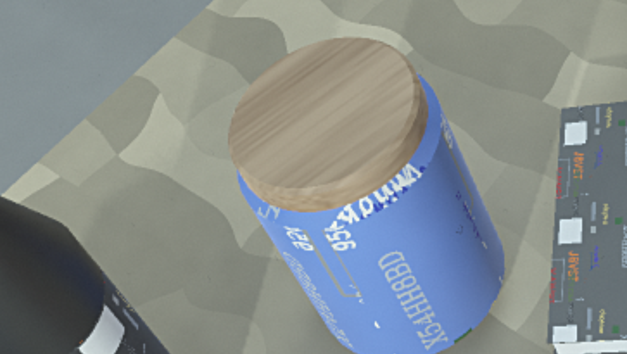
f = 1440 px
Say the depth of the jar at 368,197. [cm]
About 56.1 centimetres from the camera.
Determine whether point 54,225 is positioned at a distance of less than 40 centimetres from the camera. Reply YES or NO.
NO
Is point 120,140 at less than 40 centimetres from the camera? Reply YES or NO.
NO
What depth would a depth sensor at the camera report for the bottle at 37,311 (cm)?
It's about 54.4 centimetres away.
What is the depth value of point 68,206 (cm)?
Roughly 78.3 centimetres.
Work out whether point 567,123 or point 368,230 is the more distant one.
Point 567,123 is further.
